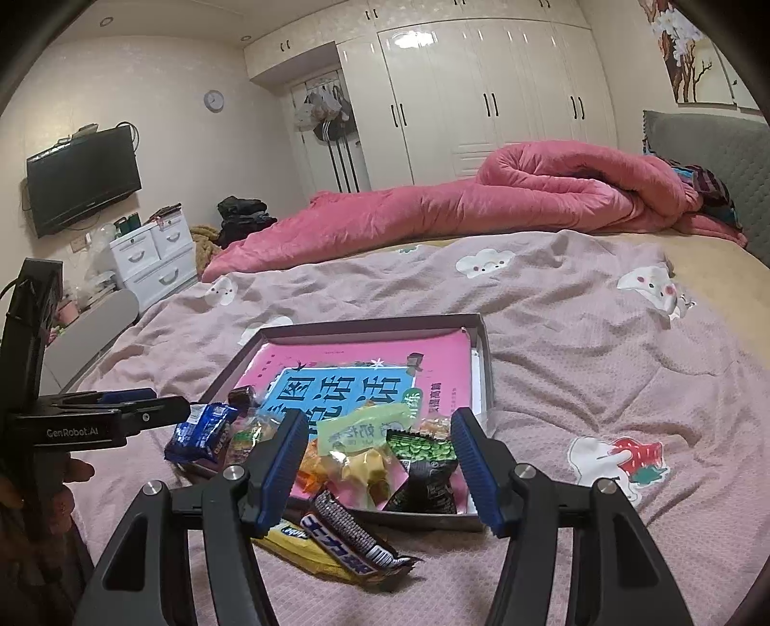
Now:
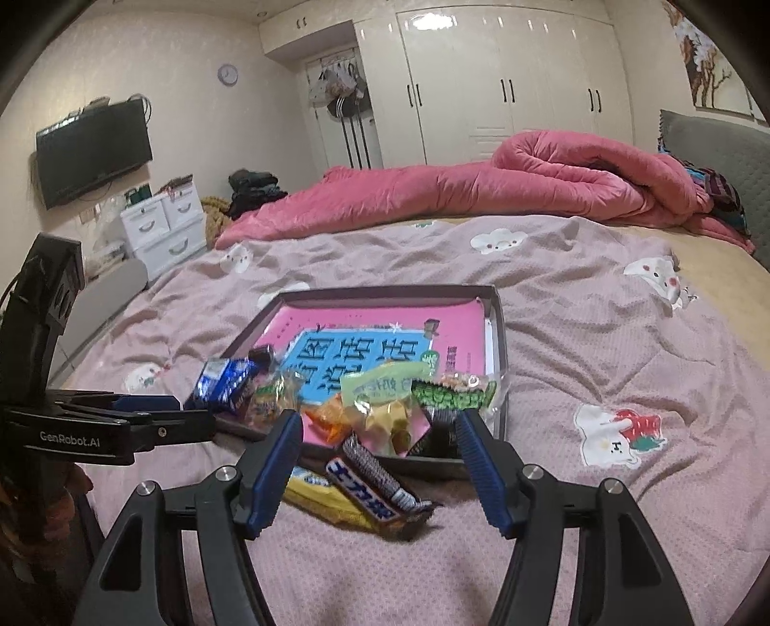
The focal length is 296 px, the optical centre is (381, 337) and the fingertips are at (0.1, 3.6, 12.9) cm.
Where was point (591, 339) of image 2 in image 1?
[585, 364]
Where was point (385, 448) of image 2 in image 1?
[363, 499]
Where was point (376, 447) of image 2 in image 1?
[354, 497]
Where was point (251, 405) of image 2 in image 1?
[230, 451]
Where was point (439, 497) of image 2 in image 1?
[421, 548]
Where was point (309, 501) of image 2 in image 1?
[288, 552]
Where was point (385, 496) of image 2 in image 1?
[360, 553]
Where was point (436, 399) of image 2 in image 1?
[413, 450]
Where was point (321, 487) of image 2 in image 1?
[298, 539]
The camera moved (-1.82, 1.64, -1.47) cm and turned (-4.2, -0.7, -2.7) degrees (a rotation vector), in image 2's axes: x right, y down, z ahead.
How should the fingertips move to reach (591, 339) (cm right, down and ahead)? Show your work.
Match in image 1: (585, 364)
Lens distortion: too large to triangulate
Estimated depth ≈ 25.1 cm
Right of the camera ≈ 21.8 cm
Down from the camera ≈ 0.3 cm
Offset = (right, down, depth) - fingertips = (21.8, 0.3, 25.1) - (0.1, 3.6, 12.9) = (21.7, -3.3, 12.2) cm
Would the fingertips close on that exact spot? no
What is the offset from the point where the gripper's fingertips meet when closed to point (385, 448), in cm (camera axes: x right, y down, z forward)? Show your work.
Match in image 1: (363, 499)
Lens distortion: too large to triangulate
Estimated depth ≈ 20.4 cm
Right of the camera ≈ 0.3 cm
Down from the camera ≈ 8.0 cm
Offset = (right, down, depth) - fingertips = (0.3, 8.0, 20.4) - (0.1, 3.6, 12.9) = (0.2, 4.4, 7.5) cm
Would the fingertips close on that exact spot? no
